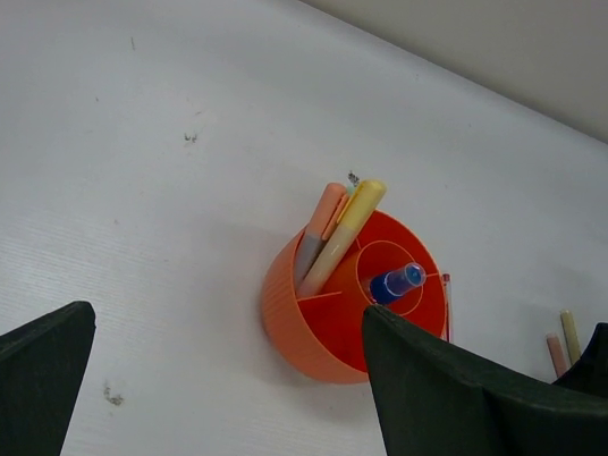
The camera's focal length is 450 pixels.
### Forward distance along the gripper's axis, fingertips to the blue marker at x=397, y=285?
About 0.104 meters.

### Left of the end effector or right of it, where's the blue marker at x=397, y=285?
Right.

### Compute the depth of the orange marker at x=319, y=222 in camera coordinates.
About 0.348 meters.

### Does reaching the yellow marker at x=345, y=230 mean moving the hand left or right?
Right.

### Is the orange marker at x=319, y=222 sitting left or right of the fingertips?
Right.

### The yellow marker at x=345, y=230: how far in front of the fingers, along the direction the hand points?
About 0.152 meters.

